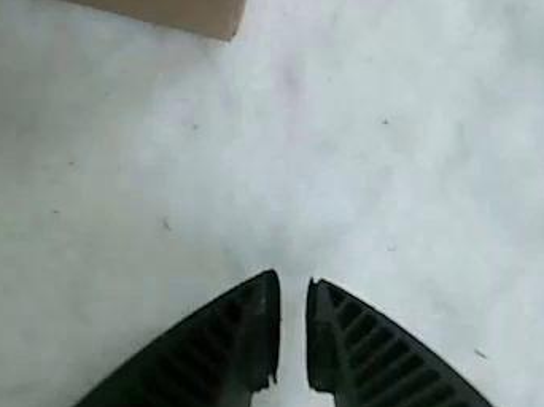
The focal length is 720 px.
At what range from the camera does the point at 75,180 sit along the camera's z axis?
0.592 feet

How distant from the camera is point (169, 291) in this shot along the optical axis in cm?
17.8

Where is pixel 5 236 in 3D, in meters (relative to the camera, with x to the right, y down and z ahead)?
(-0.064, 0.008, 0.178)

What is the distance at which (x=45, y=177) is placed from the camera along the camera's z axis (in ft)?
0.59

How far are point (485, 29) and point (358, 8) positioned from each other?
34mm

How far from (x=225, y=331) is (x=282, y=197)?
0.06 m

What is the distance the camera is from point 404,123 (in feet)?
0.61

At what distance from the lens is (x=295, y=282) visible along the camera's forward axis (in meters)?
0.18

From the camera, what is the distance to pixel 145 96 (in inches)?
7.22

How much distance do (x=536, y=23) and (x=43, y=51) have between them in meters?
0.13

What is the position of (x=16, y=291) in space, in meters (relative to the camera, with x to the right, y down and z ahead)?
(-0.061, 0.021, 0.177)

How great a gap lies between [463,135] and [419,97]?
15mm

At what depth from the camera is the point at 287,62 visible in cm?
18.6

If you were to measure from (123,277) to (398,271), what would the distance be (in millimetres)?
68

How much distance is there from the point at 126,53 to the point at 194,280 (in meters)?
0.06

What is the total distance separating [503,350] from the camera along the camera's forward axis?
7.14 inches

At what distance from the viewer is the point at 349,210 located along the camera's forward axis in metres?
0.18

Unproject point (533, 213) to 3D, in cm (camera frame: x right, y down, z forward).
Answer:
(6.8, 0.3, 18.5)
